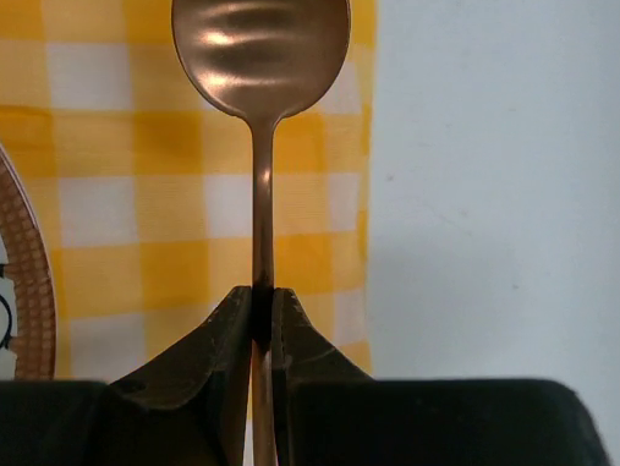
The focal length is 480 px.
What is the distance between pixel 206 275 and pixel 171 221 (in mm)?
25

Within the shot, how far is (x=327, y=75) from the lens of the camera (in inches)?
5.17

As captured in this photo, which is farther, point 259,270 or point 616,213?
point 616,213

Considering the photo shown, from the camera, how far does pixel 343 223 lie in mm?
200

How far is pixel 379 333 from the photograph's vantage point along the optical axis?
0.796 ft

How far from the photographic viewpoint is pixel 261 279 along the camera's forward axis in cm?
14.0

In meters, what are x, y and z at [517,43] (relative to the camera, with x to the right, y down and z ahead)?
(0.128, -0.117, 0.303)

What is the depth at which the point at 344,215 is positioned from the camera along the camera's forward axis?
201 mm

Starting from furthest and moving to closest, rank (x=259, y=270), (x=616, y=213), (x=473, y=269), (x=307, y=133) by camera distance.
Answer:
(x=616, y=213)
(x=473, y=269)
(x=307, y=133)
(x=259, y=270)

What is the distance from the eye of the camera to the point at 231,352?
0.09 meters

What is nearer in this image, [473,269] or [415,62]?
[415,62]

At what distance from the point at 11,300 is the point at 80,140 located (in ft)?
0.19

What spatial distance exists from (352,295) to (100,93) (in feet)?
0.41

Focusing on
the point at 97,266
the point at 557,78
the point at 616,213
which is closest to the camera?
the point at 97,266

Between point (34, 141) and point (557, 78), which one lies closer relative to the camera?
point (34, 141)

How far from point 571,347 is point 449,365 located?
12.7cm

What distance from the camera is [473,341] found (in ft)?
0.93

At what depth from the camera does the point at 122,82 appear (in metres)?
0.17

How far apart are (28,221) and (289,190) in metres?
0.10

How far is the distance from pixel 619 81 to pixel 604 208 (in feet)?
0.33

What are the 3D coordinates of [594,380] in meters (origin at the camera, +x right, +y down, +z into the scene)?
(0.212, 0.110, 0.359)

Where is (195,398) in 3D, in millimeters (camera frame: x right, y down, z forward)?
(-15, 22, 63)

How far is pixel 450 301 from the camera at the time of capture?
0.889 feet
